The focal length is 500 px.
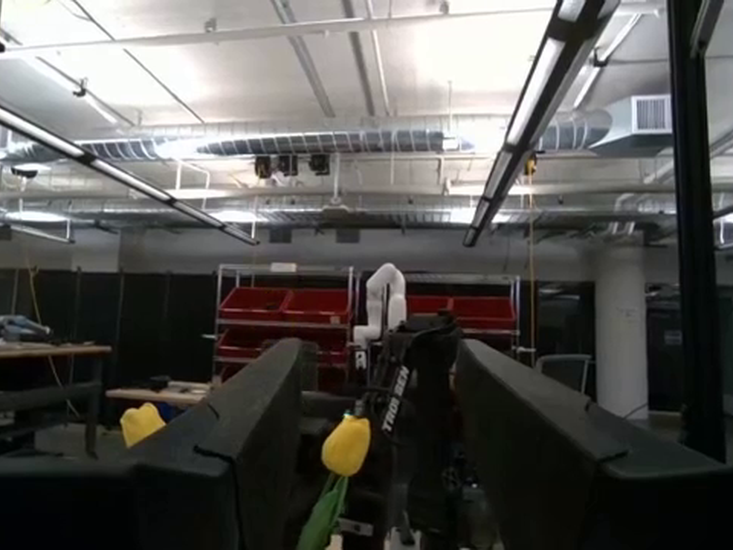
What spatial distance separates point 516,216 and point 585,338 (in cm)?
137.7

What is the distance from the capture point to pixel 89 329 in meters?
4.281

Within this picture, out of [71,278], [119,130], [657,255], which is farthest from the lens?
[657,255]

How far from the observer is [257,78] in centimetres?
356.1

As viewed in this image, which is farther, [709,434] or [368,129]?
[368,129]

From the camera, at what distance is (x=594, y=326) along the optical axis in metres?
5.055

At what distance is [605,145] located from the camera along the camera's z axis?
12.077ft

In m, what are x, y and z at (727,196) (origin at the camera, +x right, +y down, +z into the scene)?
(3.344, -0.729, 4.708)

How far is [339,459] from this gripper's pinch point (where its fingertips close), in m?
0.290

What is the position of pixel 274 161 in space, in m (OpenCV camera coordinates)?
(-0.882, -1.081, 4.673)

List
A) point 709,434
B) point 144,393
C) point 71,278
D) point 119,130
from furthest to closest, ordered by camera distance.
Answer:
point 71,278, point 119,130, point 144,393, point 709,434

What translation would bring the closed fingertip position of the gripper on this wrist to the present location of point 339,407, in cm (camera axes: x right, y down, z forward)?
(-3.7, 13.3, 46.3)

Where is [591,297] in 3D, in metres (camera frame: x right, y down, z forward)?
(2.260, 0.223, 5.067)

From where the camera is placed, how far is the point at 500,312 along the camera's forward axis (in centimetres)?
427.3

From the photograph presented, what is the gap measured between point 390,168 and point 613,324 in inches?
107.66

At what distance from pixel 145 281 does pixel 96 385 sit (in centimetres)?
122.1

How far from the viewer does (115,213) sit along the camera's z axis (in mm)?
5110

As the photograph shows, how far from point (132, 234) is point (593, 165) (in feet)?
15.294

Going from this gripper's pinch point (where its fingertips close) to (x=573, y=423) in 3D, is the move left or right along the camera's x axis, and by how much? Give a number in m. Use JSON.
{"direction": "right", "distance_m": 0.023}

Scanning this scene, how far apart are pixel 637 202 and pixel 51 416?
17.465ft

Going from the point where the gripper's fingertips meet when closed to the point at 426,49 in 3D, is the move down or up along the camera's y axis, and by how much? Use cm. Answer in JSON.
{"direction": "up", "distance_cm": 148.1}

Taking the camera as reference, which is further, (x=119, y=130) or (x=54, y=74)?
(x=119, y=130)

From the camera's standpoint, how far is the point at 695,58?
744 millimetres

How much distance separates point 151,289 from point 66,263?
4.239ft

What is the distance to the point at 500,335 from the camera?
4171 millimetres

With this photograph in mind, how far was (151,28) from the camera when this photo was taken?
3006mm

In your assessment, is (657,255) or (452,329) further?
(657,255)
